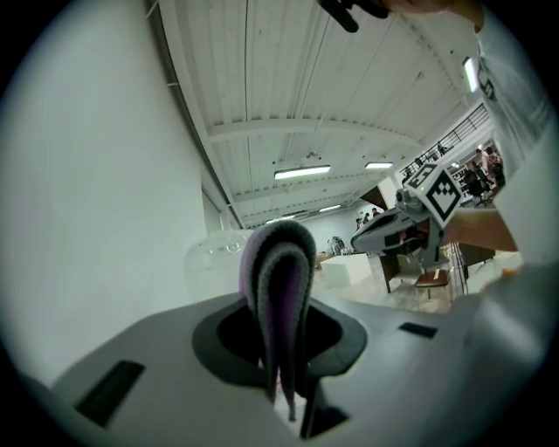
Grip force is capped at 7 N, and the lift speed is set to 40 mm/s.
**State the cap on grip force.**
7 N

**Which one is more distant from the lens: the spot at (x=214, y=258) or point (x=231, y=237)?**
point (x=231, y=237)

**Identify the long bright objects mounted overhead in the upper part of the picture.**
Ceiling lights

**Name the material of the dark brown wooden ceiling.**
The ceiling isn't dark brown wood; it is white and looks like ribbed panels with beams.

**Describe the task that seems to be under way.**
Picking up or handling a cloth

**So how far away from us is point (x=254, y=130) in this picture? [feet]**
around 5 ft

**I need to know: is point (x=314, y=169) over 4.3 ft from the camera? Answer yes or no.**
yes

